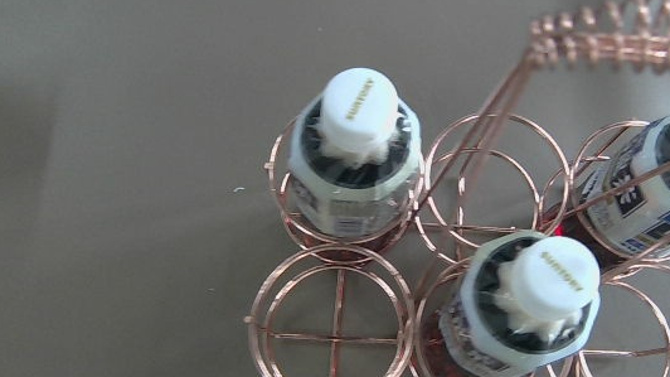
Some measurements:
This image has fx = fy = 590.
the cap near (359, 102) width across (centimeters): 3.6
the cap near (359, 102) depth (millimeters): 272
